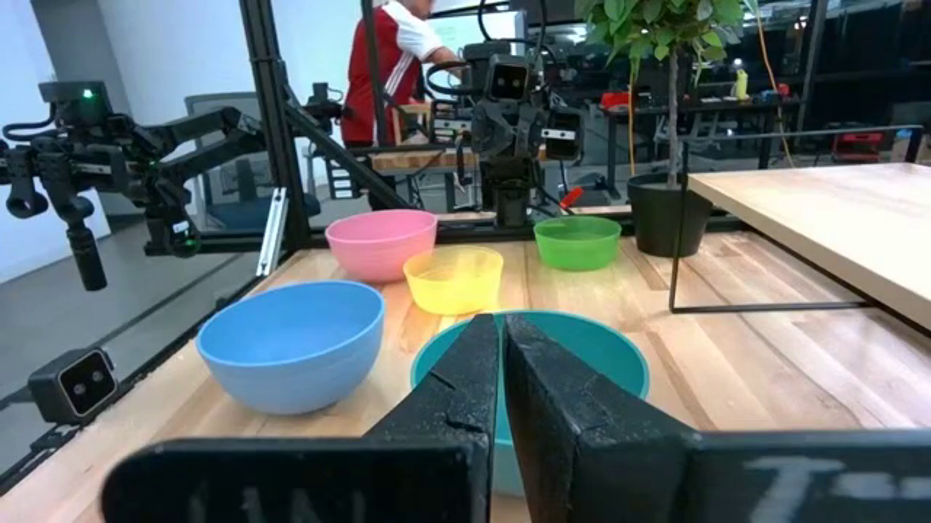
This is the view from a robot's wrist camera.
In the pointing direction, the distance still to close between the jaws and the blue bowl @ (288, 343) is 29.9 cm.
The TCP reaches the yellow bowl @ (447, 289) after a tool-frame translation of 2.9 cm left, 15.4 cm down and 38.5 cm forward.
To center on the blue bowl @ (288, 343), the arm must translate left.
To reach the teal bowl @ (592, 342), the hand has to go right.
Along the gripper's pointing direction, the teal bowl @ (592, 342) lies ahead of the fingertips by 20.6 cm.
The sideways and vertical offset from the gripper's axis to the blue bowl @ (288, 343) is 17.7 cm left and 17.2 cm down.
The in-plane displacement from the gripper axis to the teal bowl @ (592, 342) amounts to 8.2 cm right and 11.7 cm down.
